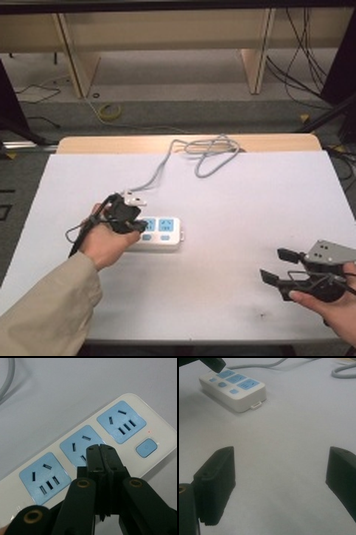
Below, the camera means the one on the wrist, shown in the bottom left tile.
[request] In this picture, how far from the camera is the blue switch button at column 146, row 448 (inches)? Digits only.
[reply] 5.4
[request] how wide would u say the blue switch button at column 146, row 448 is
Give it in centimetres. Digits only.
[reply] 1.1
